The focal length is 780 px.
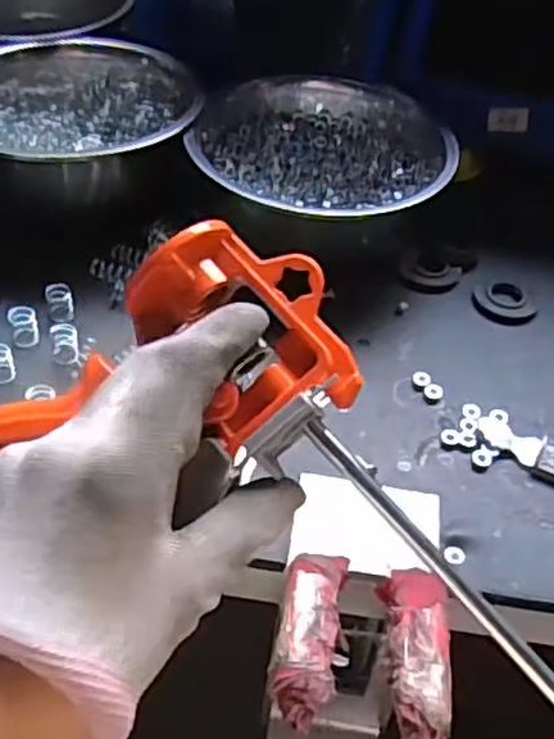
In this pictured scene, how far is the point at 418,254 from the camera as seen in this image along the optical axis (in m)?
0.563

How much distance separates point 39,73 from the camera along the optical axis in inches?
22.30

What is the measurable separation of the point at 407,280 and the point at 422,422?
0.128 m

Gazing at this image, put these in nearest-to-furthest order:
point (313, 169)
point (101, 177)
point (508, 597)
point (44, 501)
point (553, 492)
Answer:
point (44, 501)
point (508, 597)
point (553, 492)
point (101, 177)
point (313, 169)

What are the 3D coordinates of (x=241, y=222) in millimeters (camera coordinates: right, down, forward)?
(-24, -100, 535)

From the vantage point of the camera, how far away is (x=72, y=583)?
212 millimetres

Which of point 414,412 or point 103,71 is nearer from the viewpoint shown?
point 414,412

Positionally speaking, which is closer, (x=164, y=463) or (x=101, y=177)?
(x=164, y=463)

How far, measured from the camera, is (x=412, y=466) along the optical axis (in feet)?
1.452

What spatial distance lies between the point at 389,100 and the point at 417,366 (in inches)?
7.74

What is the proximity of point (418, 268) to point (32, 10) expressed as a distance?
427 millimetres

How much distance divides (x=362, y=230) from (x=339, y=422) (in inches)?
5.92

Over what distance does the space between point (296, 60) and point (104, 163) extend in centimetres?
26.2

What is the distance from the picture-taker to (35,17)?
2.308 feet

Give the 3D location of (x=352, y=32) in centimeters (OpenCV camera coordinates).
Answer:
(6.7, -30.0, 70.1)

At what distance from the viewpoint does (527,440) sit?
45.1cm

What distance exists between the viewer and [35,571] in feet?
0.703

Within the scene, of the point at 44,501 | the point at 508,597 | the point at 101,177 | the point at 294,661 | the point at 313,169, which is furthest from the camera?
the point at 313,169

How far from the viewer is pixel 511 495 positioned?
43.1 centimetres

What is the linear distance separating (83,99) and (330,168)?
0.191 metres

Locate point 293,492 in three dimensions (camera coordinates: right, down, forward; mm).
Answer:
(6, 43, 274)

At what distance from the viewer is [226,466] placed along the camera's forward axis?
0.264 meters
